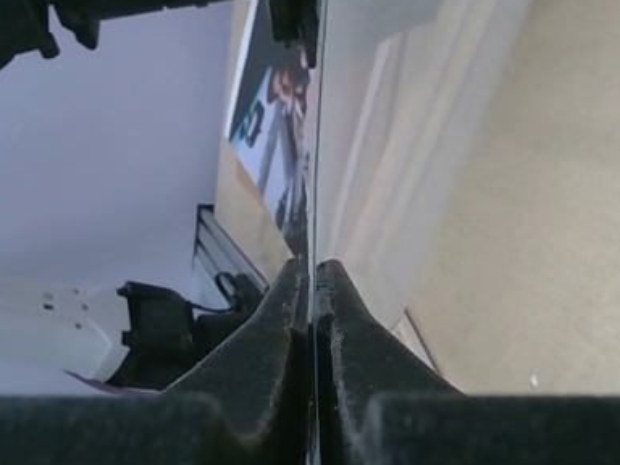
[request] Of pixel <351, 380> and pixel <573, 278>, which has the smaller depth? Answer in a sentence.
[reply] Pixel <351, 380> and pixel <573, 278> differ in depth, and the closer of them is pixel <351, 380>.
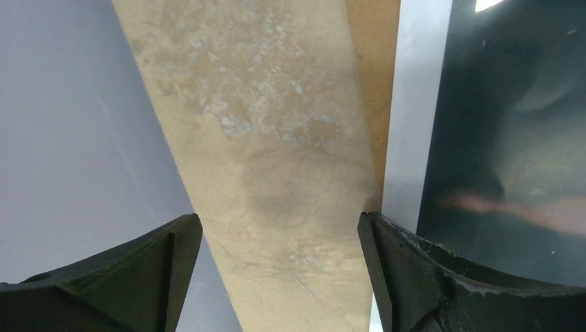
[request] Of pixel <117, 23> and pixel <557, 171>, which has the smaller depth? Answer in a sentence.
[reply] Pixel <117, 23> and pixel <557, 171> differ in depth, and the closer of them is pixel <557, 171>.
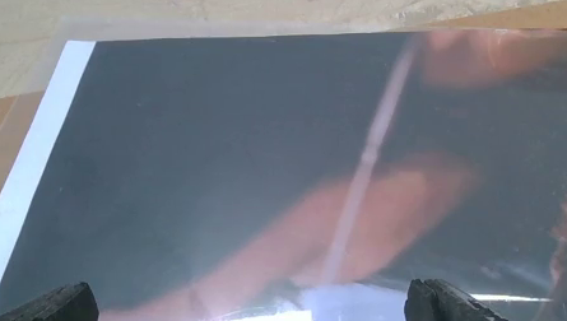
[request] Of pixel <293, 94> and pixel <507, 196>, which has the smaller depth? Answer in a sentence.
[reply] Pixel <293, 94> and pixel <507, 196> differ in depth, and the closer of them is pixel <507, 196>.
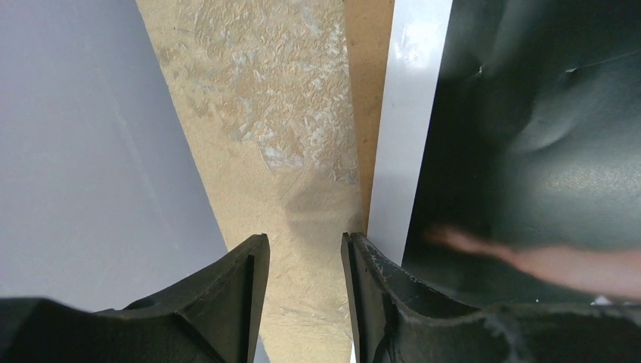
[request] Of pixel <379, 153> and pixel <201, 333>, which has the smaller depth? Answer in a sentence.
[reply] Pixel <379, 153> and pixel <201, 333> differ in depth, and the closer of them is pixel <201, 333>.
